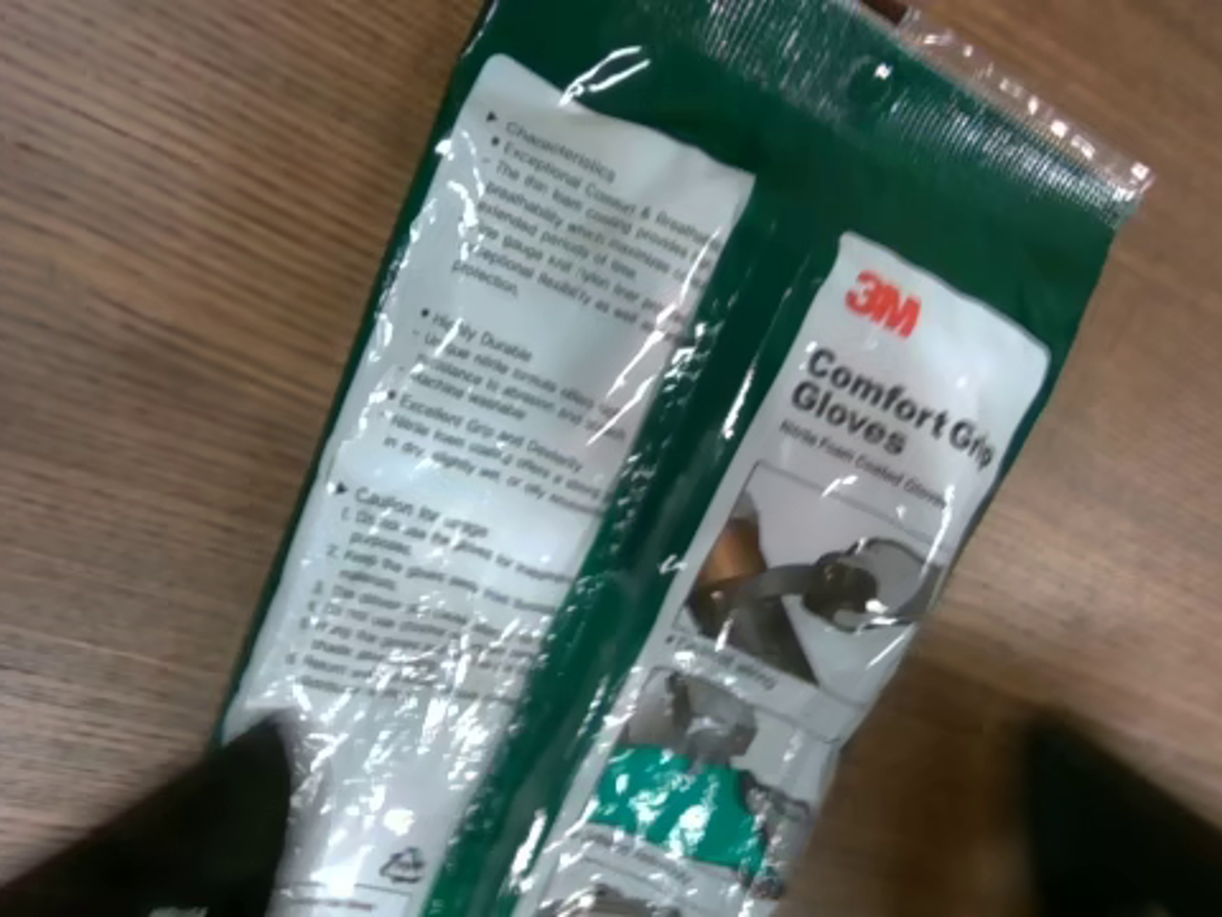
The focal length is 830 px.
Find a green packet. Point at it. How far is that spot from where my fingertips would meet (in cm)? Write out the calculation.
Where the fingertips would meet: pixel (650, 753), depth: about 9.5 cm
Green packet: pixel (754, 227), depth: about 15.1 cm
Ahead = object depth - fingertip depth = 15.1 - 9.5 = 5.6 cm
Right of the fingertips: about 1.9 cm
Down from the fingertips: about -7.6 cm
Distance = sqrt(ahead^2 + right^2 + down^2) = sqrt(5.6^2 + 1.9^2 + (-7.6)^2) = 9.6 cm
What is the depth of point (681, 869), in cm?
17.6
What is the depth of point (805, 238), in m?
0.154
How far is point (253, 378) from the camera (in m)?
0.149
